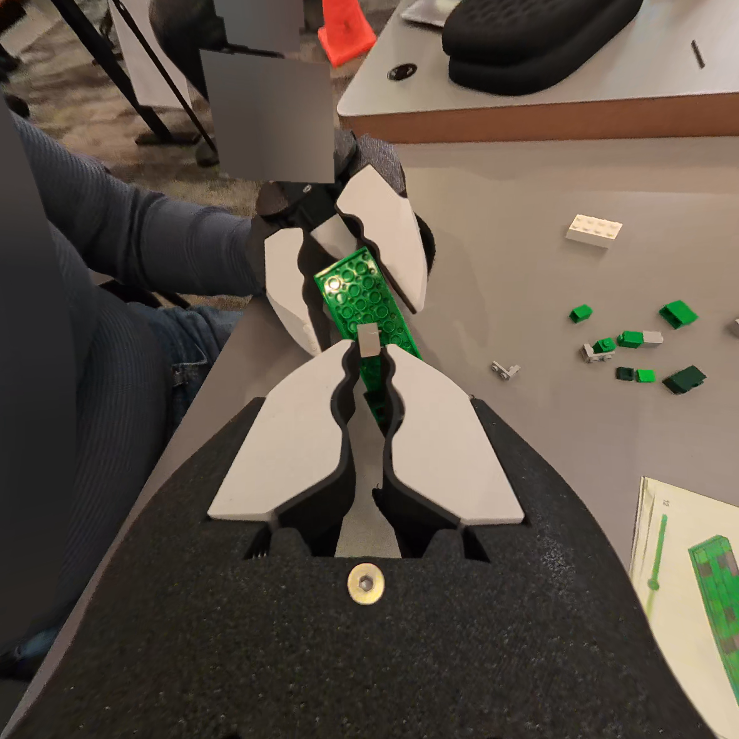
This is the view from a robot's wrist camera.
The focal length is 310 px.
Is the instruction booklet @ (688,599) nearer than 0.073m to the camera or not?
no
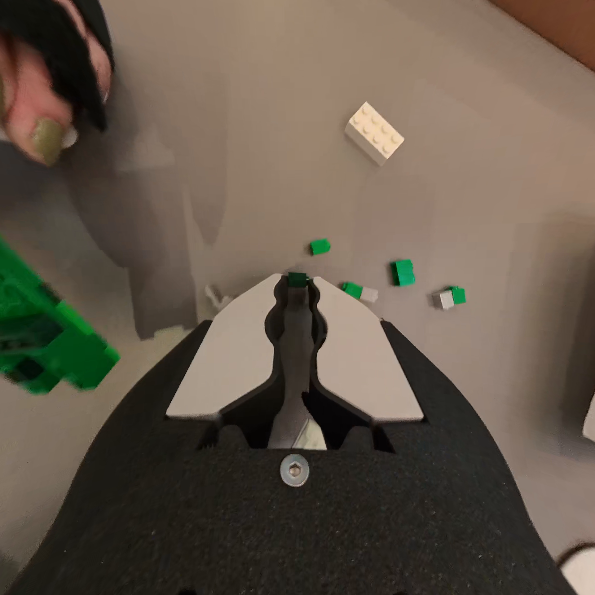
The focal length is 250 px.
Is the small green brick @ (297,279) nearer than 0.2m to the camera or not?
yes
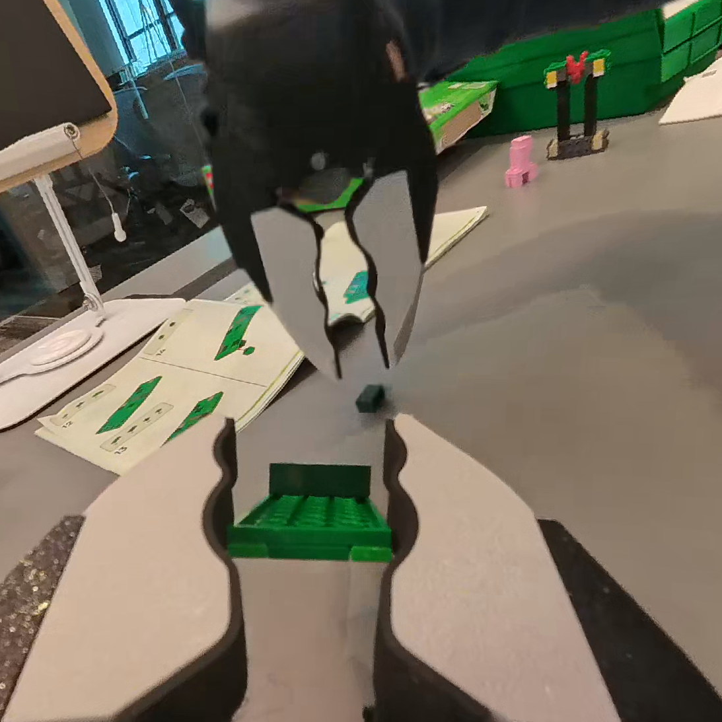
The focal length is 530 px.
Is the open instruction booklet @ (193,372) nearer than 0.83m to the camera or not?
yes
